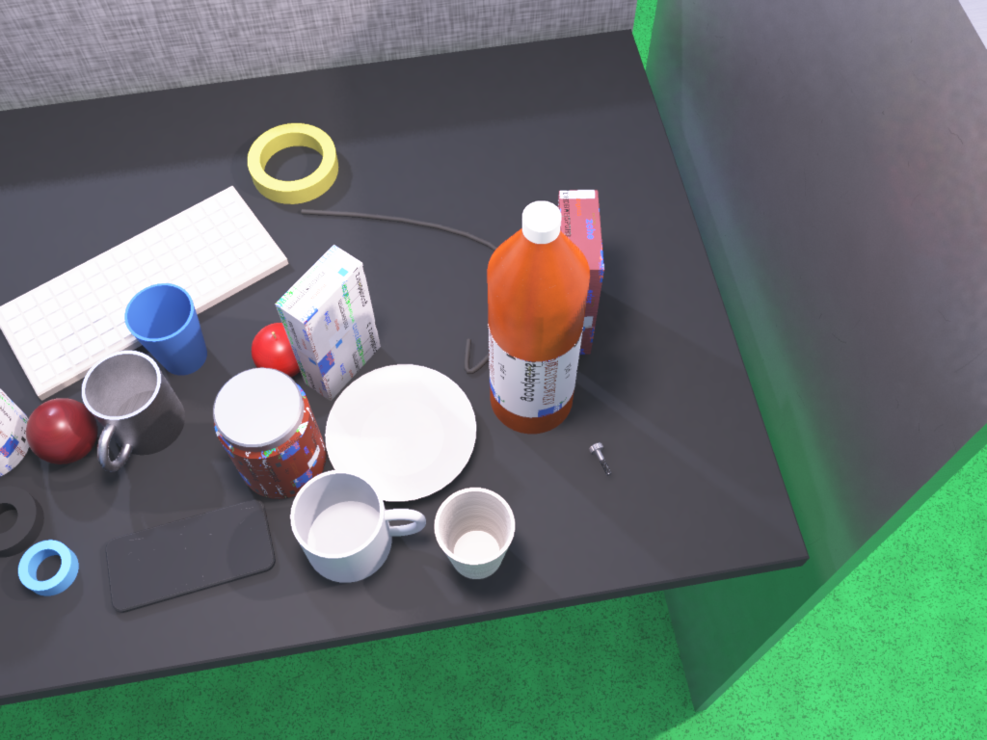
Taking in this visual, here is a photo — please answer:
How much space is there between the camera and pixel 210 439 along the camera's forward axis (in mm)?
1019

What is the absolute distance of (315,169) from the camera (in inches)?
46.91

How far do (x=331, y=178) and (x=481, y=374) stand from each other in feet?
1.042

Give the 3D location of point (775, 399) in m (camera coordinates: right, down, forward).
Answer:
(0.310, 0.032, 1.077)

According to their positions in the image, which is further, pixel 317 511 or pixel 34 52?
pixel 34 52

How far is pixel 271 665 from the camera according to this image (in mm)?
1747

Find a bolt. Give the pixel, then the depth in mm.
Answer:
(598,452), 998 mm

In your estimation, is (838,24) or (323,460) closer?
(838,24)

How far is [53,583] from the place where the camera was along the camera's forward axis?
0.928 meters

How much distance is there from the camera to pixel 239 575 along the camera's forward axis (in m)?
0.942

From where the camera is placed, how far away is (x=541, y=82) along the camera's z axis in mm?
1257

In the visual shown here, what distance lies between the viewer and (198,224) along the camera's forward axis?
1.131 meters

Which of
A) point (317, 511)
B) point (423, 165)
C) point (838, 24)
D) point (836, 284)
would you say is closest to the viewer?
point (838, 24)

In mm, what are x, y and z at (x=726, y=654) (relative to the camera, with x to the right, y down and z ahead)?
(343, 420, 1441)

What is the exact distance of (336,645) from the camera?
93.7cm

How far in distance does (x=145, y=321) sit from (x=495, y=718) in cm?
101.4

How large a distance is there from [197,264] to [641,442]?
1.749 ft

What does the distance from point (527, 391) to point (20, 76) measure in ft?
2.600

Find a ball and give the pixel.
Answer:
(62, 431)
